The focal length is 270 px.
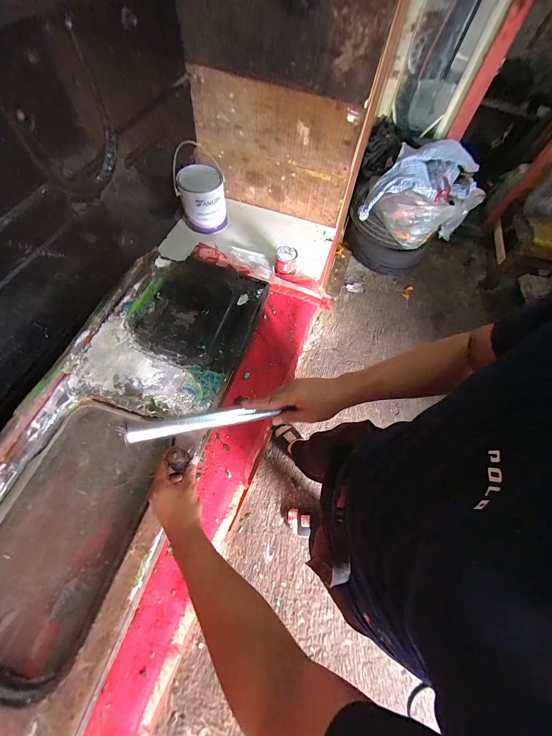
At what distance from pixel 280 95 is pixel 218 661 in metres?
1.145

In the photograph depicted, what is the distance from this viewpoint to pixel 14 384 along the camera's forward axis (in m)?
0.601

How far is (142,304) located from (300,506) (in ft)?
3.314

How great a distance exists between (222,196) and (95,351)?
625mm

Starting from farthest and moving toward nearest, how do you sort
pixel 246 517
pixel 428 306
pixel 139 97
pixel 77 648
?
pixel 428 306 > pixel 246 517 > pixel 139 97 > pixel 77 648

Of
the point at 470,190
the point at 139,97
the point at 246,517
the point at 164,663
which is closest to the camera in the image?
the point at 164,663

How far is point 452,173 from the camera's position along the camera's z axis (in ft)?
4.566

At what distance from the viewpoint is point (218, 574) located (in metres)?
0.351

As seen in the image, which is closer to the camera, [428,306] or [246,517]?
[246,517]

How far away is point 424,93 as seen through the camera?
5.418 feet

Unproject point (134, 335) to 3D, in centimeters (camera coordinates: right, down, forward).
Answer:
(-35.9, -8.2, 68.5)

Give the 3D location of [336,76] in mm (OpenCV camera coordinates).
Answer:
(153, -735, 683)

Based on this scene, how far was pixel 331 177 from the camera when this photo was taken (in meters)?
0.877

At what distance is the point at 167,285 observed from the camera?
0.752 meters

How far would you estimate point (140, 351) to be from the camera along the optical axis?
2.201 ft

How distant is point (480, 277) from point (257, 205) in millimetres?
1616

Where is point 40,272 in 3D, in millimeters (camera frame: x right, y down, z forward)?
(-501, -202, 575)

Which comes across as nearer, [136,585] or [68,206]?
[136,585]

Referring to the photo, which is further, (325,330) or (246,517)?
(325,330)

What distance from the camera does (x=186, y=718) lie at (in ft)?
2.961

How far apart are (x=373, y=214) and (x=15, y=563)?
6.233 ft

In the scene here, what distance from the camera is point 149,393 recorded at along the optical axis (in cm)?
62.8

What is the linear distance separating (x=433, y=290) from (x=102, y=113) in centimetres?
184.1
